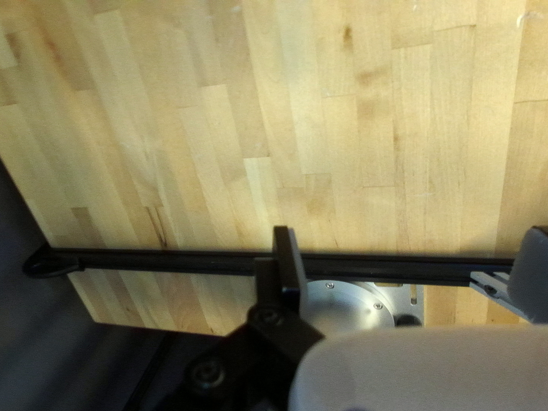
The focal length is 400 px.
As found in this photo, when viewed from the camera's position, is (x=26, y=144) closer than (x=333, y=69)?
No

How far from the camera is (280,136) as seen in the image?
37.8cm

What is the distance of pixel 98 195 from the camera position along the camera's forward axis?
1.575 ft

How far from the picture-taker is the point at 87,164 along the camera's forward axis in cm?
45.8

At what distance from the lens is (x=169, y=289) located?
0.542m

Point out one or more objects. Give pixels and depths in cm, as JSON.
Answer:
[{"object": "black rail", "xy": [187, 261], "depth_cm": 47.6}]

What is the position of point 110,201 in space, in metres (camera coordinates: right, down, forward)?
(-0.200, -0.004, 0.480)

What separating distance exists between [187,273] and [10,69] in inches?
12.00

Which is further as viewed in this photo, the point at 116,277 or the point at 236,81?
the point at 116,277

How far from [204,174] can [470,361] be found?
0.369 metres

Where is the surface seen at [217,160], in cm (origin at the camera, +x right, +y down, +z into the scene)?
(-5.8, -4.6, 41.0)

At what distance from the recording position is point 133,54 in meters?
0.372

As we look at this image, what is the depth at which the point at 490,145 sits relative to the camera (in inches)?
13.27

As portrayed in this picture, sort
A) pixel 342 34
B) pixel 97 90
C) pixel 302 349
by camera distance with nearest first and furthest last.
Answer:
pixel 302 349
pixel 342 34
pixel 97 90

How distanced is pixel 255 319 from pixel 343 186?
0.974ft

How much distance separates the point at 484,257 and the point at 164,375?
29.90 inches

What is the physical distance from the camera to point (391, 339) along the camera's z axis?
8.1cm

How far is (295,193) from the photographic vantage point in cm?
40.7
